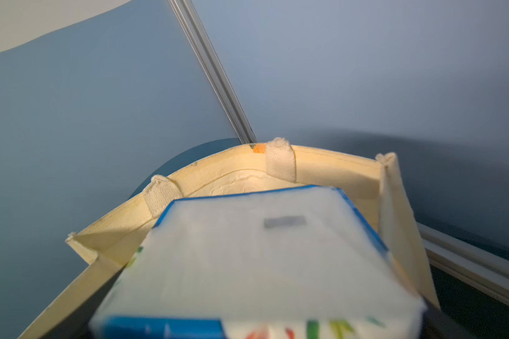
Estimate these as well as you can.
> is the canvas bag located at column 271, row 165 more right than the gripper fingers
Yes.
> i need the depth for the canvas bag located at column 271, row 165
(in centimetres)
Around 22.5 cm.
